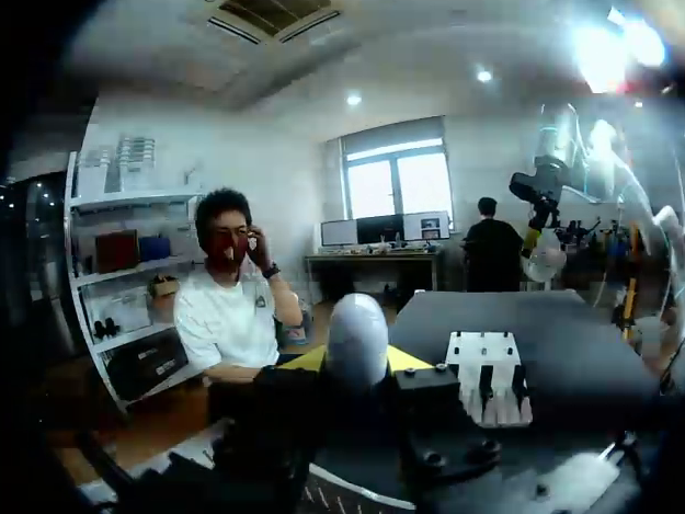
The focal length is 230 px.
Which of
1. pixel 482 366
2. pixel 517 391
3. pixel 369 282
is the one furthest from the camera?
pixel 369 282

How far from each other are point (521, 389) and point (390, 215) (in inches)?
108.95

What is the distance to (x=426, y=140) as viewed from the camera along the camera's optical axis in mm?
2729

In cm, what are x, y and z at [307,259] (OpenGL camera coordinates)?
(-48.1, -2.9, -314.7)

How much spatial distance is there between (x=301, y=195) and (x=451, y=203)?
2.026m

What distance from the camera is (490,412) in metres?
0.221

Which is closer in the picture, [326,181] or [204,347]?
[204,347]

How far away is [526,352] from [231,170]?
267.7 cm

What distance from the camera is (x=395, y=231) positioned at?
2.843 metres

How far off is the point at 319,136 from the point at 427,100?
66.99 inches

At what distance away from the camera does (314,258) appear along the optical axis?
306.0cm

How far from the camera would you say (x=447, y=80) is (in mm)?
1708

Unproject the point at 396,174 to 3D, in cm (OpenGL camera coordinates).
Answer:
(76.1, 118.5, -310.8)

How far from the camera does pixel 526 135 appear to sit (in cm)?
192.3

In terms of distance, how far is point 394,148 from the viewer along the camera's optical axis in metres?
3.026

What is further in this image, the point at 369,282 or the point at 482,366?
the point at 369,282

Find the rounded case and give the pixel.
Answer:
(357, 338)

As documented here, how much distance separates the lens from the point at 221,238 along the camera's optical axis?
0.618m
